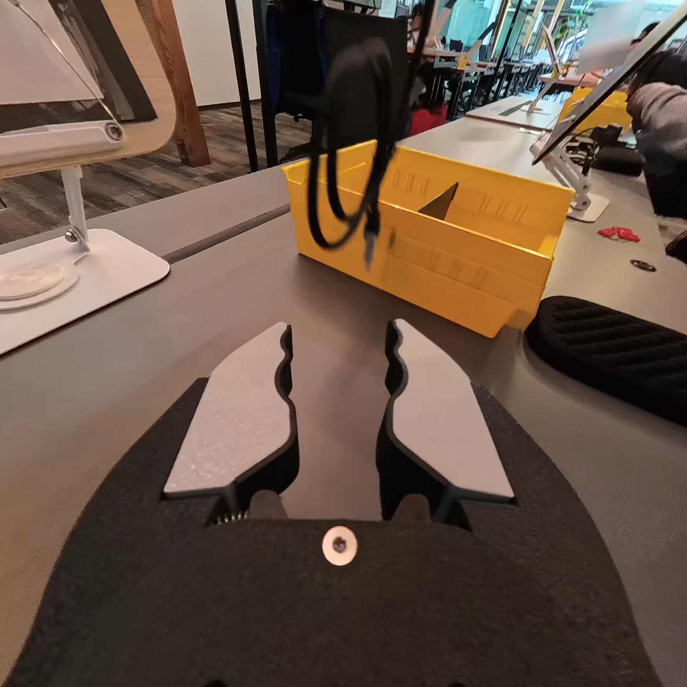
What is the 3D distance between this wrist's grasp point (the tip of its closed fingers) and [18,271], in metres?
0.371

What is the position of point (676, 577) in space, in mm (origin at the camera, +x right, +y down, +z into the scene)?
(199, 140, 173)

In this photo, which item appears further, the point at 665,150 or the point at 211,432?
the point at 665,150

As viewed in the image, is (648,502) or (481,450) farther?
(648,502)

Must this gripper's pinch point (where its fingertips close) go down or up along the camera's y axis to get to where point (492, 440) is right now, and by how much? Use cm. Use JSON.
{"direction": "down", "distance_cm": 3.3}

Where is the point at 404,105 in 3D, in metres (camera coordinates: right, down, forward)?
(0.052, -0.203, 0.246)

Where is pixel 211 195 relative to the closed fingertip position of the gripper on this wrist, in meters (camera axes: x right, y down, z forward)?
(-0.226, -0.246, 0.353)

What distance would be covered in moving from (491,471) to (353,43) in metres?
1.523

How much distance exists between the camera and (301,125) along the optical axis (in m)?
4.021

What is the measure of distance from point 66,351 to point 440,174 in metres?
0.491

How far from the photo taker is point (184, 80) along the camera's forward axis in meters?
2.223

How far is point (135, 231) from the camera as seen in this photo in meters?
0.395

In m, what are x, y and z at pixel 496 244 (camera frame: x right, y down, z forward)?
(0.127, -0.082, 0.240)

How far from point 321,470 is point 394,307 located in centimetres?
19.7

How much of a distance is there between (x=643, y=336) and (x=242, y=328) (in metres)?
0.409

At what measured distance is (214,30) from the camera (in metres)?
3.917

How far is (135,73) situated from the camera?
242mm

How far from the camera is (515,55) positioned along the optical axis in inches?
190.51

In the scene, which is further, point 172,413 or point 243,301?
point 243,301

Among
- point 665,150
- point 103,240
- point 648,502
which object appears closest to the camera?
point 648,502

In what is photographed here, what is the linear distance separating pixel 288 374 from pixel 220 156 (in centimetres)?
354.4

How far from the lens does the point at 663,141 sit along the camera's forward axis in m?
1.191

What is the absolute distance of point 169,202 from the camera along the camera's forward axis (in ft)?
1.531

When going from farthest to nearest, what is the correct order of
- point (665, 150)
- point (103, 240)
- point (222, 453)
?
1. point (665, 150)
2. point (103, 240)
3. point (222, 453)

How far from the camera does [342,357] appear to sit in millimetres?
271

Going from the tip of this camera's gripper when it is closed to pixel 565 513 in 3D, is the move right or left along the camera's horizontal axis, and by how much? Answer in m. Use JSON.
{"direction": "right", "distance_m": 0.046}
